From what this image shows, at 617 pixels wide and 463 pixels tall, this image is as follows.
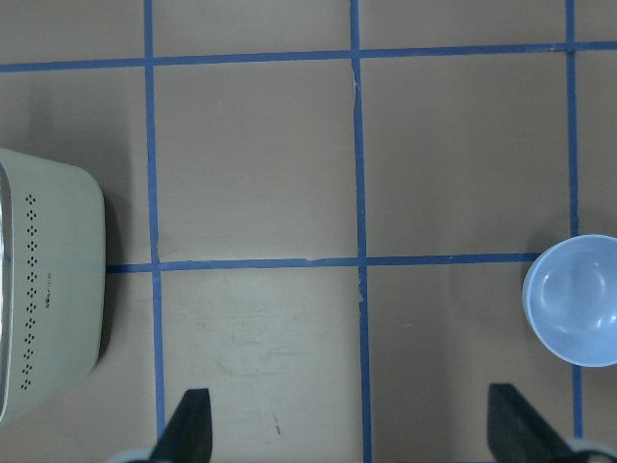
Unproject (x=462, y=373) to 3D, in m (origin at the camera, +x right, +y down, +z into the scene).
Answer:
(0.177, 0.163, 0.519)

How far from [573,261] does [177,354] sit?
0.463 meters

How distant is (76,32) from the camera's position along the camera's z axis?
534 millimetres

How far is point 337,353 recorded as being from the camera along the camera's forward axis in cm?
52.5

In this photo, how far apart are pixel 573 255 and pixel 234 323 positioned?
15.28 inches

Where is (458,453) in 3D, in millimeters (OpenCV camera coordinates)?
(173, 256, 520)

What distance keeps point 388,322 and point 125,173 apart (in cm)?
35.1

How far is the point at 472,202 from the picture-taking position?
1.698ft

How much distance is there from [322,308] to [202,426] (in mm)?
396

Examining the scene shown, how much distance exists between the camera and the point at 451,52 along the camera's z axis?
0.517 metres

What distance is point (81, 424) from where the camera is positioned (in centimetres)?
53.8

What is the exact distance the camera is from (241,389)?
530 millimetres

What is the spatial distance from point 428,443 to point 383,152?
1.117 ft

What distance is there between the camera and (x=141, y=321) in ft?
1.750

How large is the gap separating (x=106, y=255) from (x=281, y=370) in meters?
0.245

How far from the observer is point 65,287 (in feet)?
1.454

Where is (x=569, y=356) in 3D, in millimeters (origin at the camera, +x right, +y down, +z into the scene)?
(266, 128, 459)

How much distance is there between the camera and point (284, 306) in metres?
0.527
